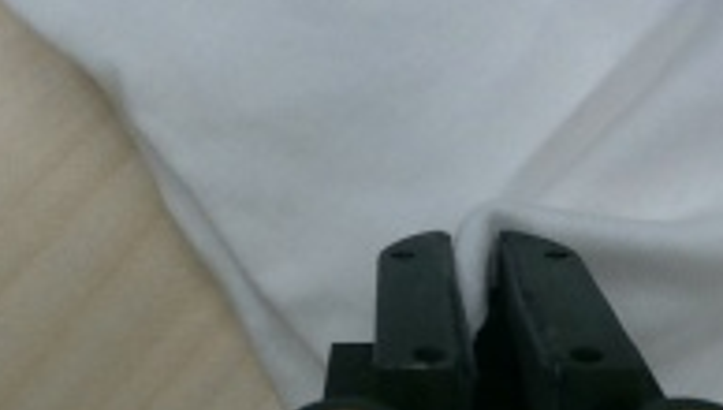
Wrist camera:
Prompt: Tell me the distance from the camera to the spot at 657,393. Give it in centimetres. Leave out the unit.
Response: 7.5

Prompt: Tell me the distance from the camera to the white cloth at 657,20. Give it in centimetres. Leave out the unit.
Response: 14.0

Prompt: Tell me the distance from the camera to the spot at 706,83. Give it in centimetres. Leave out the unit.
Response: 12.9

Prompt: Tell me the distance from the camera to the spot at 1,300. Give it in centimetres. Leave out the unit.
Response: 14.0

